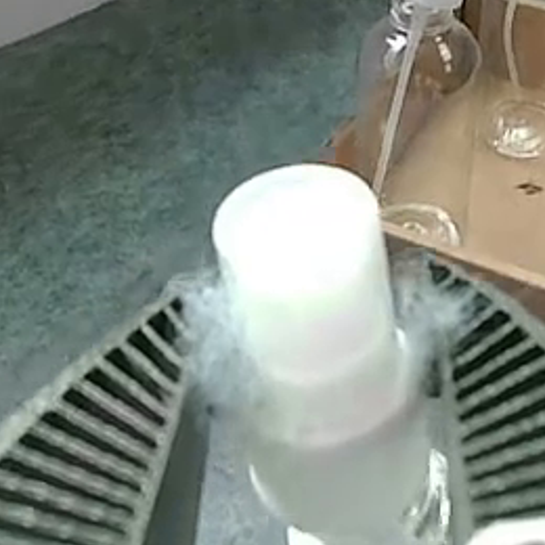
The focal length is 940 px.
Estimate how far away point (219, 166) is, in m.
0.40
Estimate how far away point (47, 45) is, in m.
0.47
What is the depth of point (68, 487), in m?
0.09
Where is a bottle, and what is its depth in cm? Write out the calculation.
Location: (420, 57)
Edges: (365, 40), (479, 50)
Apparent span = sqrt((479 - 365)^2 + (50 - 40)^2) = 114 px
Actual span: about 3.9 cm
Depth = focal length * actual span / apparent span = 940 * 3.9 / 114 = 32.2 cm
